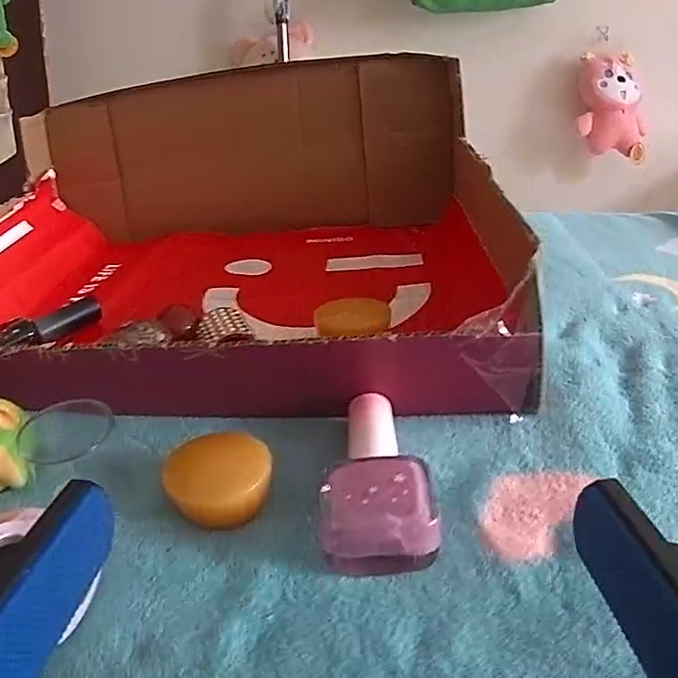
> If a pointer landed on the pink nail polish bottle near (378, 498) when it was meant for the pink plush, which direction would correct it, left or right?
right
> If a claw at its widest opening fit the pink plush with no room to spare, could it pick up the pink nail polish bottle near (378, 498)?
yes
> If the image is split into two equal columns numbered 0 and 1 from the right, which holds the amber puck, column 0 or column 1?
column 1
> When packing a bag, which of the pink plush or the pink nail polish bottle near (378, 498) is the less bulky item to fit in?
the pink nail polish bottle
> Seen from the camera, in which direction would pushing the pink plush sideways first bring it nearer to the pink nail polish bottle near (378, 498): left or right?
left
